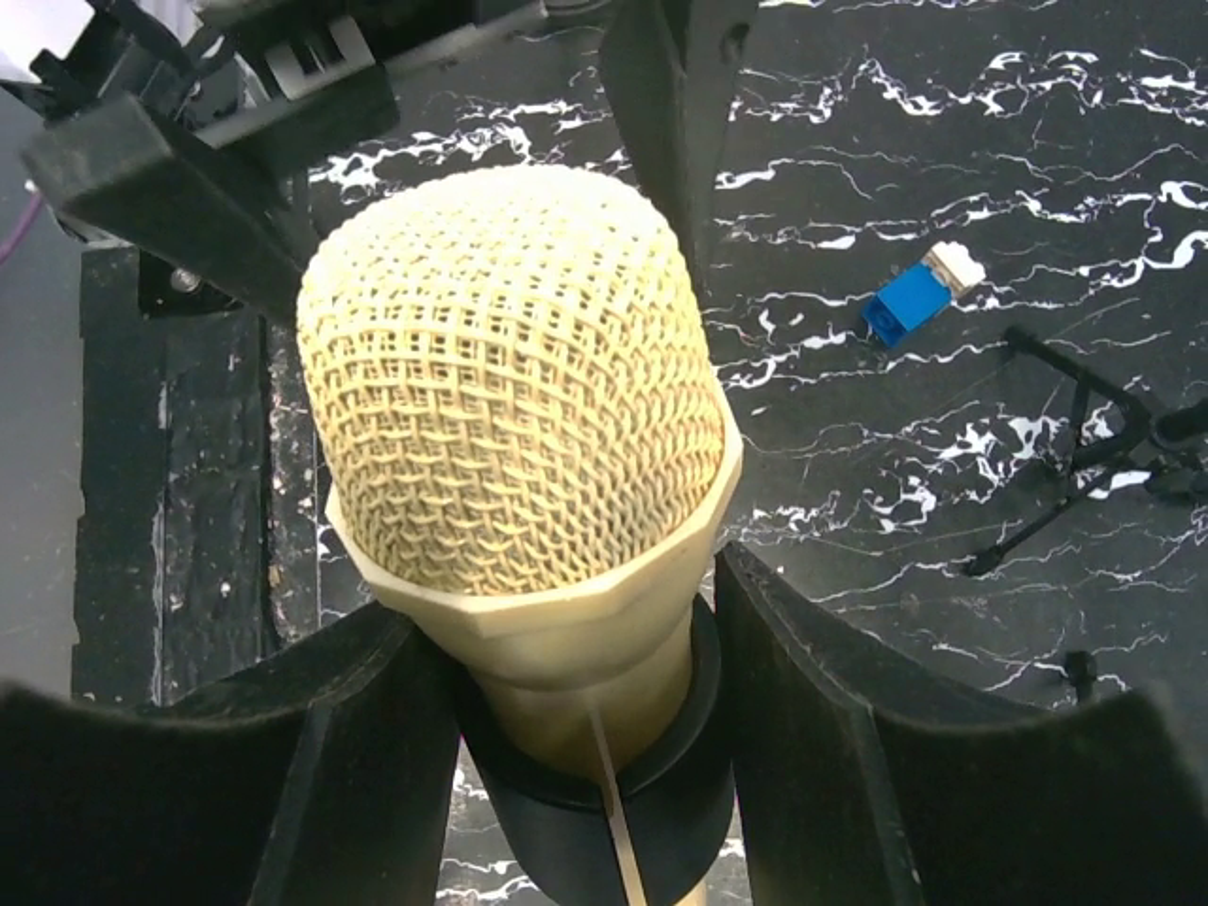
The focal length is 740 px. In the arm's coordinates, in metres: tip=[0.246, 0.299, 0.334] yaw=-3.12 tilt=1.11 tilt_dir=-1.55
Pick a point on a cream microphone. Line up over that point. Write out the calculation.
Cream microphone: at (531, 438)
Going straight down, the gripper lands at: (597, 558)
Error right in the picture ≈ -0.007 m
Error up in the picture ≈ 0.006 m
Picture right, in the arm's axes = (cos(yaw), sin(yaw)) = (cos(-3.12), sin(-3.12)) = (-1.000, -0.022)
Picture up, in the arm's axes = (-sin(yaw), cos(yaw)) = (0.022, -1.000)
Move = error right × picture right + error up × picture up = -0.007 × (-1.000, -0.022) + 0.006 × (0.022, -1.000) = (0.007, -0.006) m
Goal = tip + move = (0.246, 0.299) + (0.007, -0.006) = (0.253, 0.293) m
Distance to move = √(0.007² + (-0.006)²) = 0.009 m
Lined up already (within 0.02 m)? 0.009 < 0.02, so yes
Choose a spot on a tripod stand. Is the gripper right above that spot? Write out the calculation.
Tripod stand: at (1156, 442)
Going straight down, the gripper lands at: (597, 558)
Error right in the picture ≈ 0.289 m
Error up in the picture ≈ 0.086 m
Picture right, in the arm's axes = (cos(yaw), sin(yaw)) = (cos(-3.12), sin(-3.12)) = (-1.000, -0.022)
Picture up, in the arm's axes = (-sin(yaw), cos(yaw)) = (0.022, -1.000)
Move = error right × picture right + error up × picture up = 0.289 × (-1.000, -0.022) + 0.086 × (0.022, -1.000) = (-0.287, -0.092) m
Goal = tip + move = (0.246, 0.299) + (-0.287, -0.092) = (-0.041, 0.207) m
Distance to move = √((-0.287)² + (-0.092)²) = 0.301 m
Lined up (within 0.02 m)? 0.301 ≥ 0.02, so no
